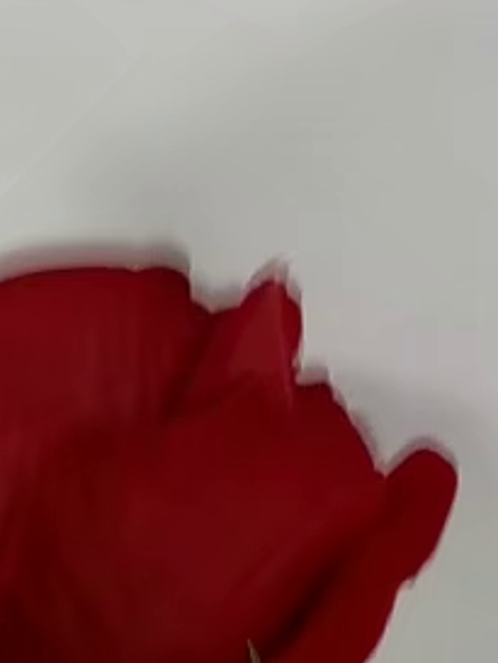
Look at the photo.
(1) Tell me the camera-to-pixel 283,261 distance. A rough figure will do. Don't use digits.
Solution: One hundred seventy-eight millimetres
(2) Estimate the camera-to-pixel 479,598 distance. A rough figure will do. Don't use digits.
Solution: One hundred seventy-two millimetres
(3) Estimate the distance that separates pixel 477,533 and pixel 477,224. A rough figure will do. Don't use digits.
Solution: Fifty-six millimetres
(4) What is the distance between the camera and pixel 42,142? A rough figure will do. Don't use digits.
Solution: One hundred eighty-seven millimetres
